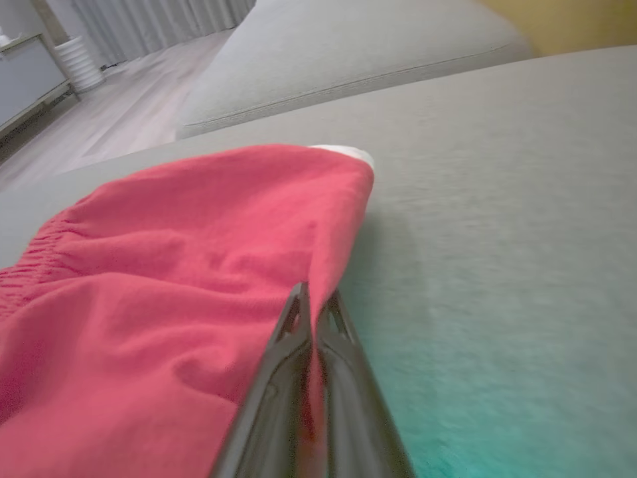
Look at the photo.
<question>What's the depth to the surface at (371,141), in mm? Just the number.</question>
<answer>230</answer>
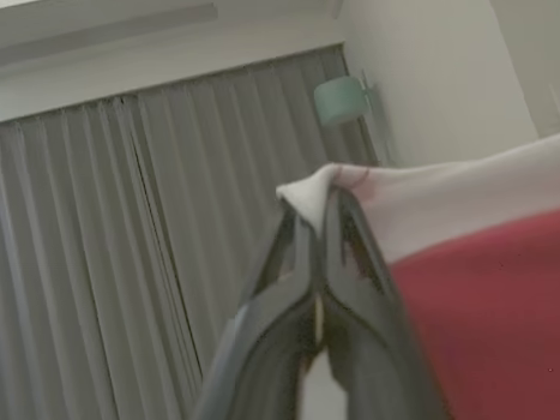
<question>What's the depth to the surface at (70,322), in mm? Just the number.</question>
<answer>3524</answer>
